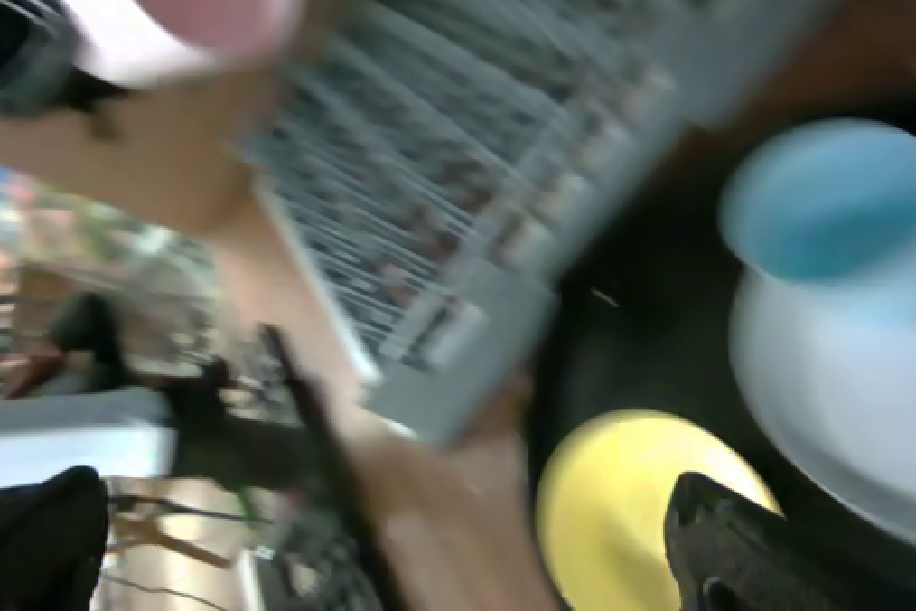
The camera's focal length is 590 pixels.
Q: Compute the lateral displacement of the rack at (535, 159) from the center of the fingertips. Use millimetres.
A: Something like 94 mm right.
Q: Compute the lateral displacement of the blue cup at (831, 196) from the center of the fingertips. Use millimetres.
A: Something like 221 mm right.
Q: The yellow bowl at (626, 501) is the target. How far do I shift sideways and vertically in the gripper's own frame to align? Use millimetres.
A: It's 145 mm right and 194 mm down in the gripper's frame.
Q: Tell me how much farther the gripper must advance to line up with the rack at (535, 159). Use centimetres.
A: 29.9 cm or so.
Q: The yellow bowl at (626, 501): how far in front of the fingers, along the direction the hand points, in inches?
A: 7.7 in from the fingertips.
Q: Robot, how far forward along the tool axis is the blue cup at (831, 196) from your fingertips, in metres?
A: 0.209 m forward.
